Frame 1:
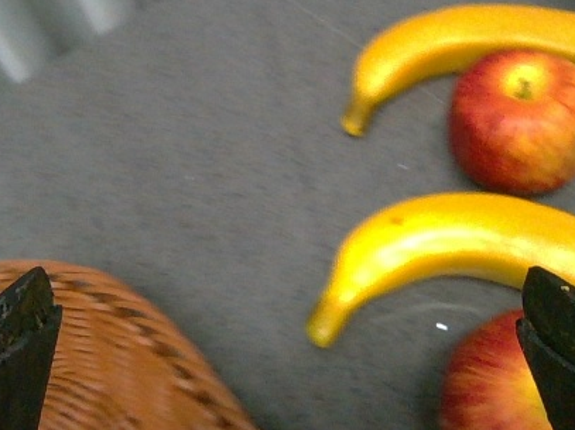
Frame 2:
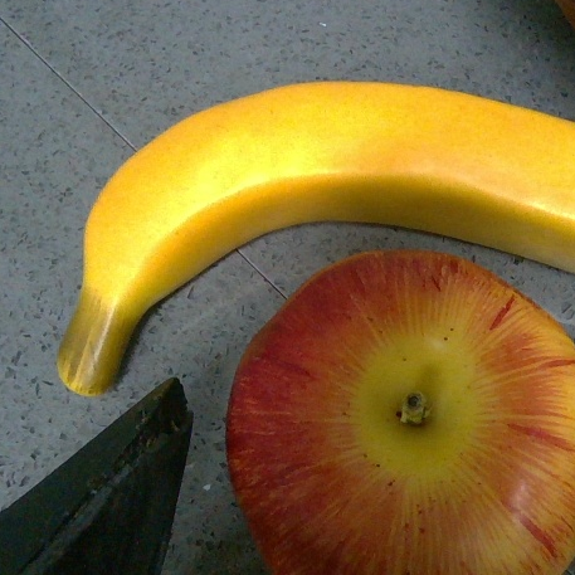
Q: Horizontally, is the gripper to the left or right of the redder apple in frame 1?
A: left
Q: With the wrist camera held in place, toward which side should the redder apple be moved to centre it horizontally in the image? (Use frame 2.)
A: left
